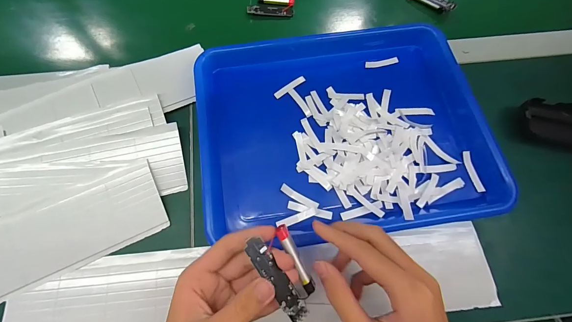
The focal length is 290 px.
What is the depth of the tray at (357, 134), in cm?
35.2
